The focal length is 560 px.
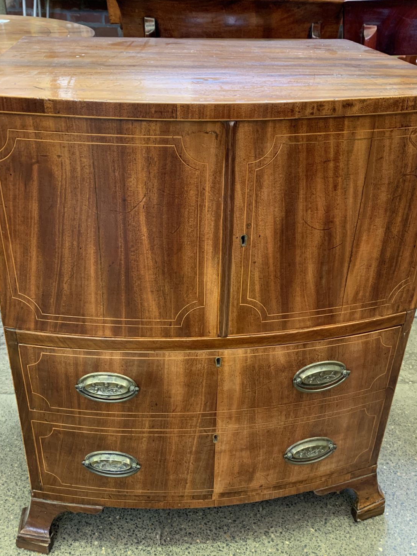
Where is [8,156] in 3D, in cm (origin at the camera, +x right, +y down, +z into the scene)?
(-28, -17, 77)

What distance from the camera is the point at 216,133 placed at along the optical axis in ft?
2.50

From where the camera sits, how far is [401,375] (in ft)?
5.39

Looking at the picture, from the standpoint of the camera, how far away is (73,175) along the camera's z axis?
784mm

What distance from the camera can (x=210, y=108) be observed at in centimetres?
73

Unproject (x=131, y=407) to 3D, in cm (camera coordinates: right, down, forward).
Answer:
(-14, 23, 100)

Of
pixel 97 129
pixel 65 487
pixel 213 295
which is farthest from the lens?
pixel 65 487

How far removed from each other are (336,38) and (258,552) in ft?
4.16

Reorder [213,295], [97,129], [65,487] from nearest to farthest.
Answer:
[97,129]
[213,295]
[65,487]

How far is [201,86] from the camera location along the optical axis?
2.66 feet

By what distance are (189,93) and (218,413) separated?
56 centimetres

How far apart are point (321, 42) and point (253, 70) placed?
363 millimetres

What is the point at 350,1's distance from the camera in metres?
1.40

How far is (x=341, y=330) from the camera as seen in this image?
0.98m

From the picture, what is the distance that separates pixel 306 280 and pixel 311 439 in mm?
361

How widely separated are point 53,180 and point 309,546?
900 mm

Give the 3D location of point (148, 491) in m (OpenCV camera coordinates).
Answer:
(-0.12, 0.41, 1.10)

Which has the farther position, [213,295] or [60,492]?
[60,492]

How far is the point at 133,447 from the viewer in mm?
1046

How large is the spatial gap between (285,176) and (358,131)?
12 cm

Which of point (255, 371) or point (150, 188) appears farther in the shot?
point (255, 371)

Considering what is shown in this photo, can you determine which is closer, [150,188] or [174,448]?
[150,188]

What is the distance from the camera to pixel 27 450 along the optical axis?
1056 millimetres
